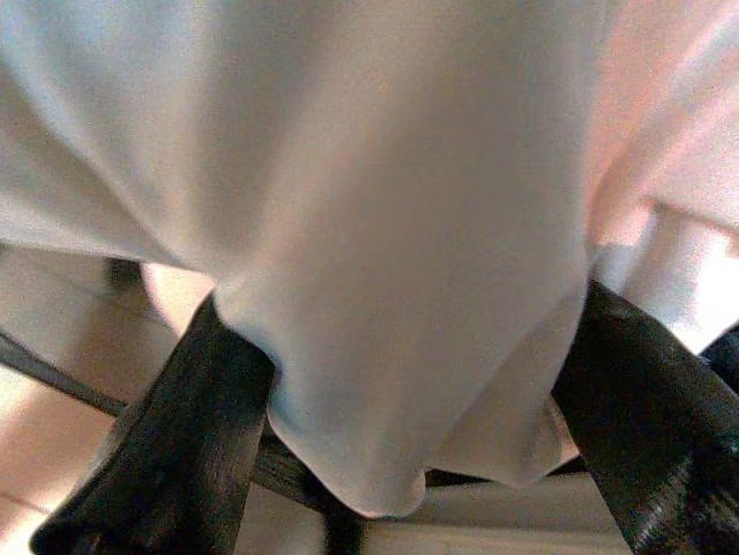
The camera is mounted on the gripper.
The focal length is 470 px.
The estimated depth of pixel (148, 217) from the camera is 0.070 meters.
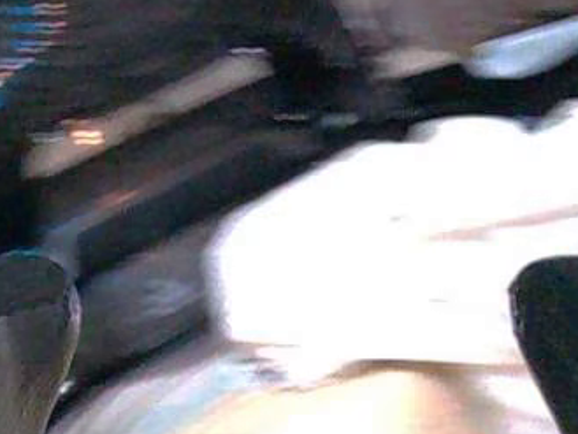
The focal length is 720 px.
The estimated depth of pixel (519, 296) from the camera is 0.103 meters.
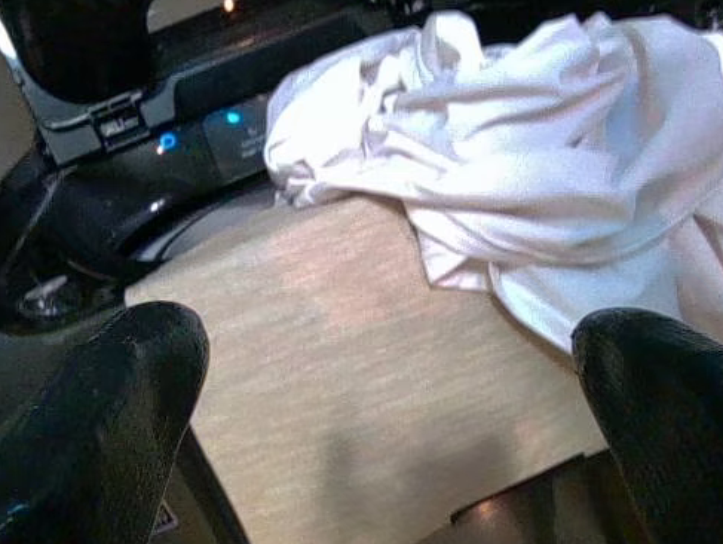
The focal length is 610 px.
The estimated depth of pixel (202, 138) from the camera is 0.633 meters.
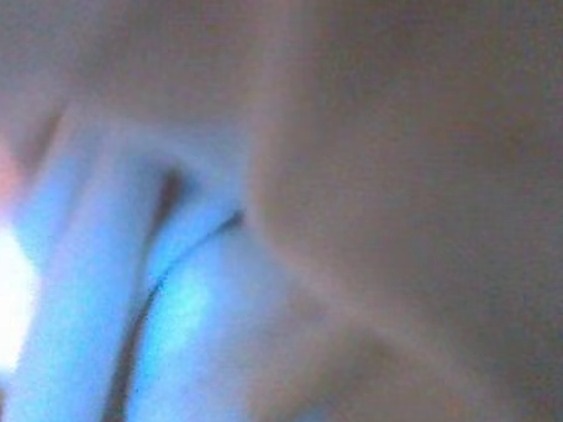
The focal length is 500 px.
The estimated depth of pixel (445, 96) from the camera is 0.108 meters.
